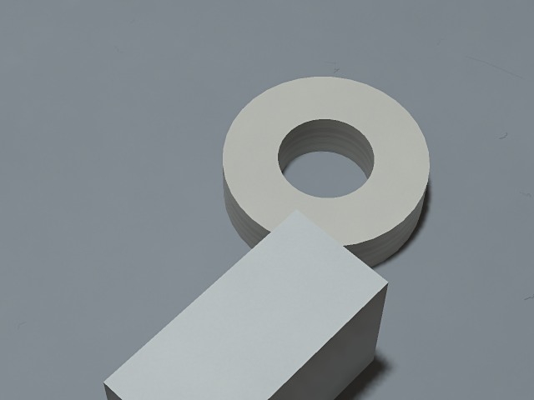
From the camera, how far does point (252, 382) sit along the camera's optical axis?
0.34 m

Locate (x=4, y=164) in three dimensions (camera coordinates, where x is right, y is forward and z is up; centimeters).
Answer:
(-9.1, 43.3, 1.2)

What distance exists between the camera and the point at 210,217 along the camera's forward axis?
422mm

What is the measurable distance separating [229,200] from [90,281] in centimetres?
5.3

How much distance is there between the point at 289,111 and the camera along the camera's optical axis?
1.389 ft

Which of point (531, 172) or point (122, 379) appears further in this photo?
point (531, 172)

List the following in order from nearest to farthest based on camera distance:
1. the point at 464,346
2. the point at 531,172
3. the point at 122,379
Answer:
the point at 122,379 → the point at 464,346 → the point at 531,172

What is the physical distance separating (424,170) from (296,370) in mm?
103

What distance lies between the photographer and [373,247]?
15.80 inches

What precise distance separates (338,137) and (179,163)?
0.183 feet

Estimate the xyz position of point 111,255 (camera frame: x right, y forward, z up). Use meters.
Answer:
(-0.052, 0.414, -0.018)

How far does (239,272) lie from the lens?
35.3cm

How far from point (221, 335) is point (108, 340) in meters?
0.07

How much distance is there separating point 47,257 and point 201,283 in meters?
0.05

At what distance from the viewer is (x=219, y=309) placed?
0.35 metres

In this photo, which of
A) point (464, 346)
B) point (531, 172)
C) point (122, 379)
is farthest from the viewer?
point (531, 172)

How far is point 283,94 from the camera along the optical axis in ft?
1.40

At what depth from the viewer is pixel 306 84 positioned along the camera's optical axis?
16.92 inches

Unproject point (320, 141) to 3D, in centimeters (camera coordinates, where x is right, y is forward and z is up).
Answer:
(1.9, 43.3, 2.0)

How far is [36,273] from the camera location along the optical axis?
41.0 centimetres

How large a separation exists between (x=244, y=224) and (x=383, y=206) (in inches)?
1.81

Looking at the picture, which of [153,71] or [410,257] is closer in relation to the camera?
[410,257]
